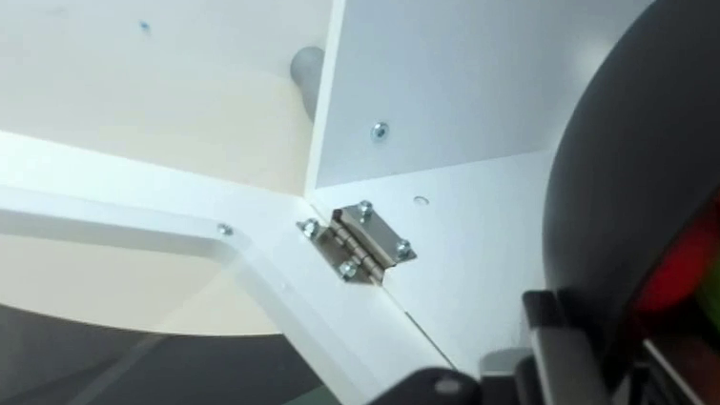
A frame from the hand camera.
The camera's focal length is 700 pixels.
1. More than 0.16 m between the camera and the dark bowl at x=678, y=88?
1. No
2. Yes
1
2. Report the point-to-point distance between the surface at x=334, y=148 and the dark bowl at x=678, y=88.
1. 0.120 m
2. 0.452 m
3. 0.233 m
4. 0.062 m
3
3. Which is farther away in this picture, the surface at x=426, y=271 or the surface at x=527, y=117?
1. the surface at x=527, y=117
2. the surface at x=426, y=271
1
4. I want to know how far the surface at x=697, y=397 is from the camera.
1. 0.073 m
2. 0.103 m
2
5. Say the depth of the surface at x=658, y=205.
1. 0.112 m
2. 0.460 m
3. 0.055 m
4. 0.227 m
1
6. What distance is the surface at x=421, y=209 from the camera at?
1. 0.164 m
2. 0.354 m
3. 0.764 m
2
